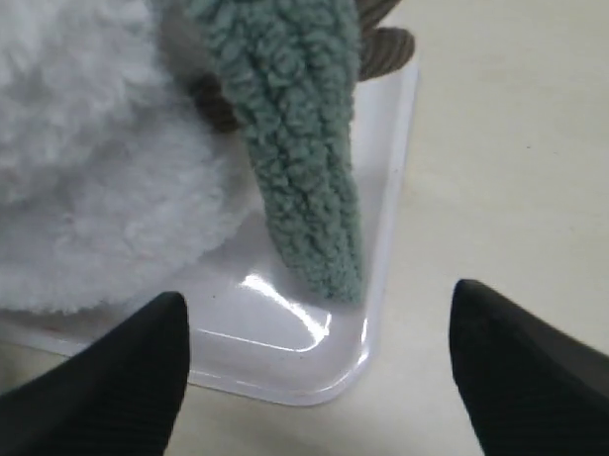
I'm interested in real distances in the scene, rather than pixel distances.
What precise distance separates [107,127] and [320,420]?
15.6cm

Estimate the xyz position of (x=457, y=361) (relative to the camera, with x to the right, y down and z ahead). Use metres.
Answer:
(0.036, 0.031, 0.117)

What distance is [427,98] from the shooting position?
0.262 m

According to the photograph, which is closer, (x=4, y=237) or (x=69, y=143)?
(x=69, y=143)

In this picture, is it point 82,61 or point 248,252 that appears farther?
point 248,252

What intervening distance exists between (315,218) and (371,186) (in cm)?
9.7

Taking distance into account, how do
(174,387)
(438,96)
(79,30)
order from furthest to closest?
(438,96) → (174,387) → (79,30)

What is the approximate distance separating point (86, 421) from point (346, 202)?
10.2cm

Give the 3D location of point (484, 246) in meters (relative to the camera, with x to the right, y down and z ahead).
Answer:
(0.087, 0.009, 0.238)

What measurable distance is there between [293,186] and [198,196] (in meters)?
0.030

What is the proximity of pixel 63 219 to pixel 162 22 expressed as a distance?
0.194ft

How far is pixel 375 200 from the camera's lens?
24.1cm

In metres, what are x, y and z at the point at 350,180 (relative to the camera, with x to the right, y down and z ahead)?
(0.014, -0.015, 0.151)

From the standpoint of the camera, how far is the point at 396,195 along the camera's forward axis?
0.239 m

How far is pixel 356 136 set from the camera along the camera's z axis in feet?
0.828

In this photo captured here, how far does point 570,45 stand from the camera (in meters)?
0.279

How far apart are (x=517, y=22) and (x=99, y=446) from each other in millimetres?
300

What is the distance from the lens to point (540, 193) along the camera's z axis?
249 mm

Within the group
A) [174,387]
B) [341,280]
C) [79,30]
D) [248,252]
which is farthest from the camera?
[248,252]

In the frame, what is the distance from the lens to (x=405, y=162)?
9.75 inches

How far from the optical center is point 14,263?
0.133 m

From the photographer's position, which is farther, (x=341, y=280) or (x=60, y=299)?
(x=341, y=280)

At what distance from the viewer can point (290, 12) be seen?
10.6 centimetres
